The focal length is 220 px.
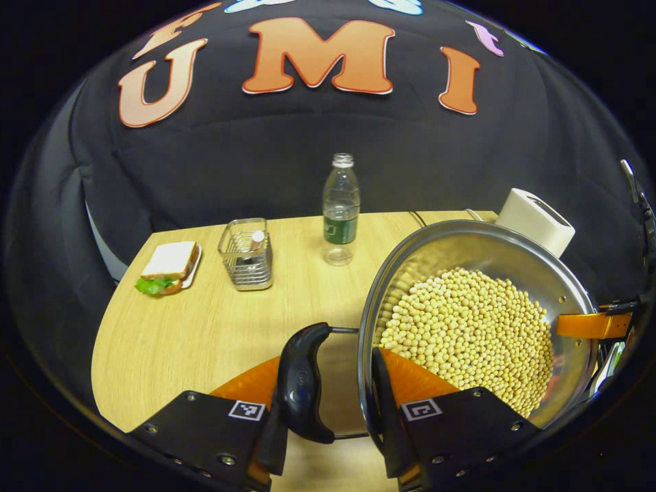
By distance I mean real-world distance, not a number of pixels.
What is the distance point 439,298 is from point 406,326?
0.168 feet

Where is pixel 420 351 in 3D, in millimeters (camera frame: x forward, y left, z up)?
(142, -73, -94)

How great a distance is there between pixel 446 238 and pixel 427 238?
0.025 meters

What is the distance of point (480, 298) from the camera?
0.587 feet

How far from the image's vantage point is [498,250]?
0.593 ft

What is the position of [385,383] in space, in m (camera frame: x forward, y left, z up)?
(0.086, -0.028, -0.077)

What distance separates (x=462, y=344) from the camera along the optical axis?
146mm

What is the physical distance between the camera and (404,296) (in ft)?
0.595

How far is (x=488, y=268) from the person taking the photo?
19.5cm

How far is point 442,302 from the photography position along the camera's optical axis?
0.179 meters

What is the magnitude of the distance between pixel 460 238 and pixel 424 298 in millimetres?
72

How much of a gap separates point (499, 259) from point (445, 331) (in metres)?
0.112

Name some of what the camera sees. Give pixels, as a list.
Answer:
- small plate (188,279)
- light wooden worktop (200,335)
- wire basket (245,255)
- clear water bottle (341,208)

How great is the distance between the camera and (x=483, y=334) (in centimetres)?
15.1

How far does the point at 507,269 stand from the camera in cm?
18.6

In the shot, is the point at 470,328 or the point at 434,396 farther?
the point at 470,328

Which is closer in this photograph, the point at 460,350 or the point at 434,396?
the point at 434,396
